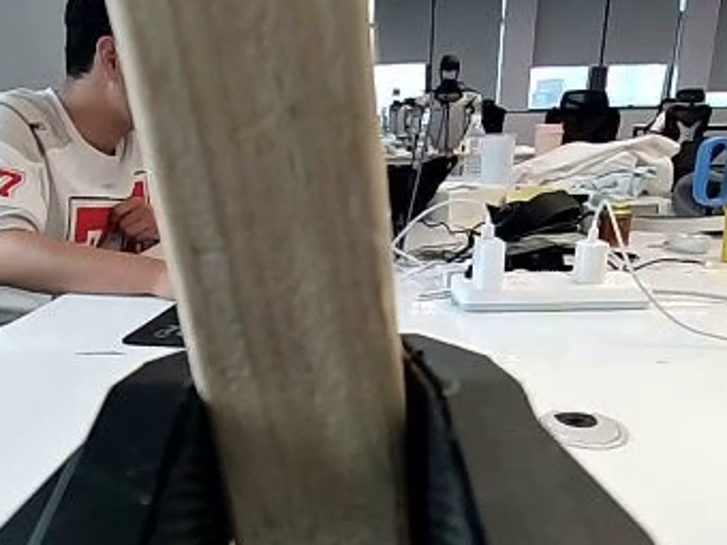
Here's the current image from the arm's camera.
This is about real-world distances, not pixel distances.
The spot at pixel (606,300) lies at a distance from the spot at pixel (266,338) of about 68 cm.
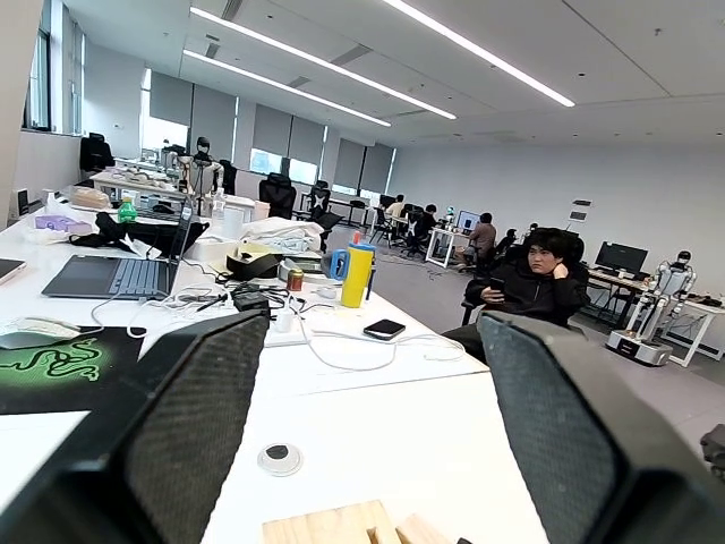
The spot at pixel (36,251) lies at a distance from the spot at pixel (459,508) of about 128 cm.
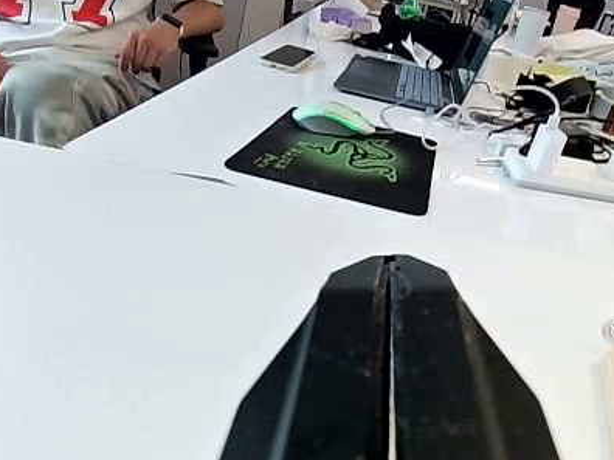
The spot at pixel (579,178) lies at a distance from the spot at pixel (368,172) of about 31 cm.
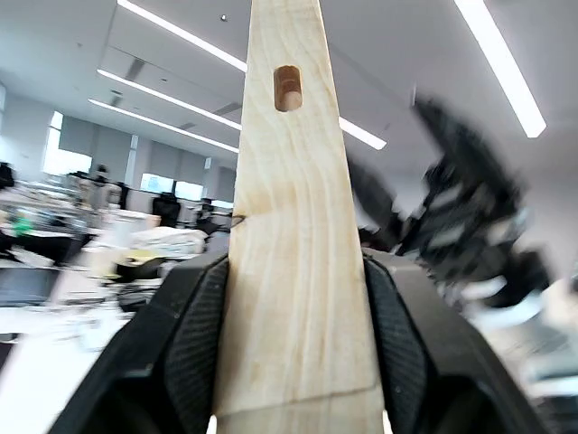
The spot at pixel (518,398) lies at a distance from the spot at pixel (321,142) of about 9 cm.
